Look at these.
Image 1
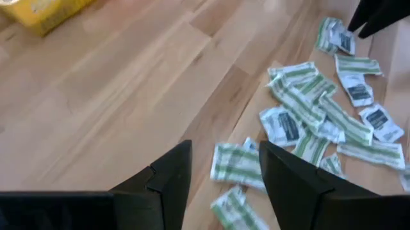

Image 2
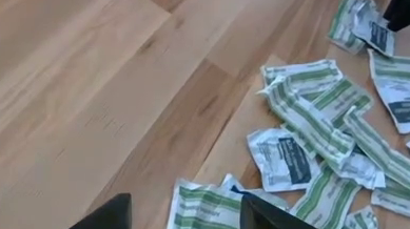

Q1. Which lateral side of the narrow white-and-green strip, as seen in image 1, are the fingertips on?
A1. Left.

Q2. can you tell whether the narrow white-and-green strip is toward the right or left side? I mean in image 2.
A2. Right.

